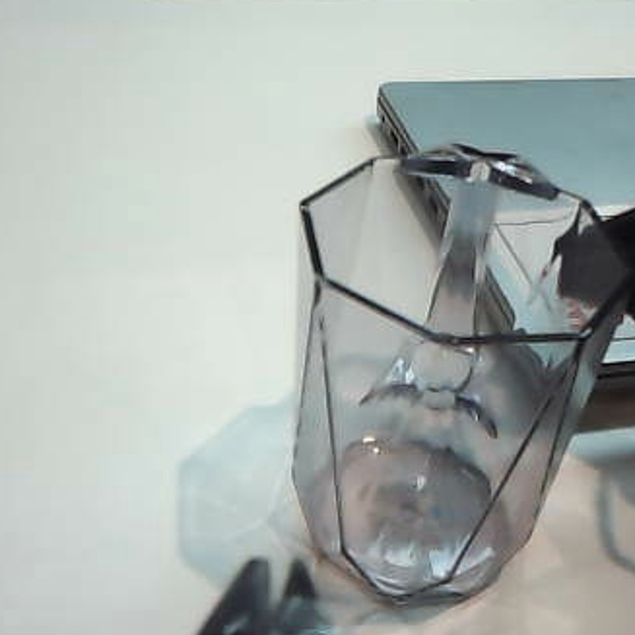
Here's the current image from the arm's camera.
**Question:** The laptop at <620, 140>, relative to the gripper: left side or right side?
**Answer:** Right

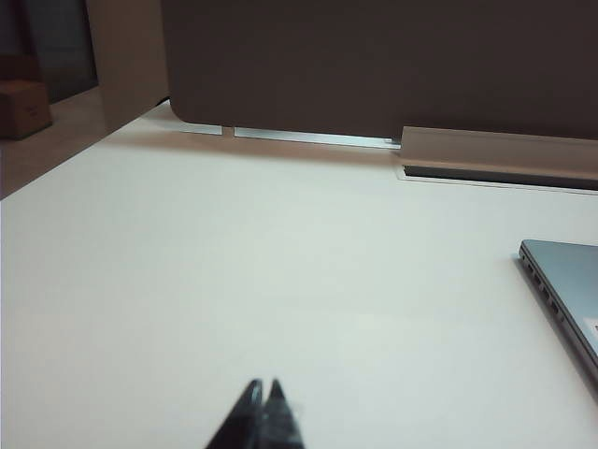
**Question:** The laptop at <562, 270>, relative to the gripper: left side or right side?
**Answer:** Right

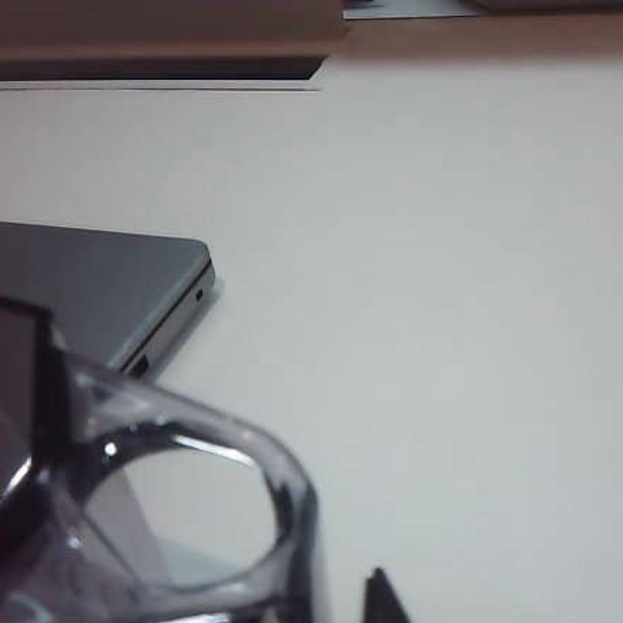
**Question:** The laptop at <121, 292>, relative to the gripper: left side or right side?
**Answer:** Left

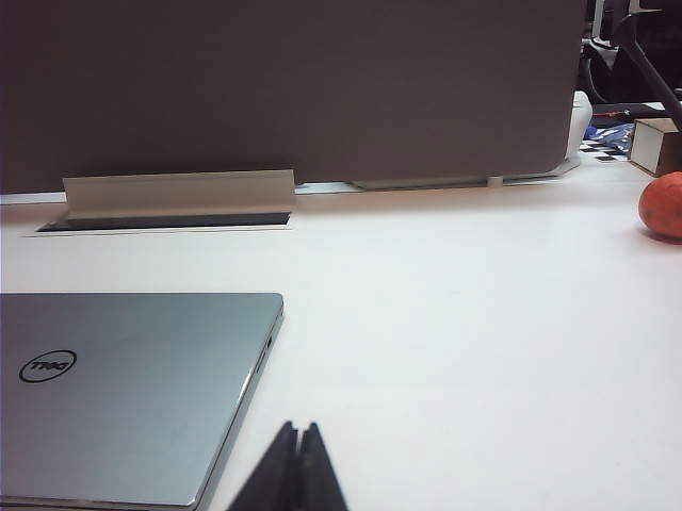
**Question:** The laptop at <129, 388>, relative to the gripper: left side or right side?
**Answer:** Left

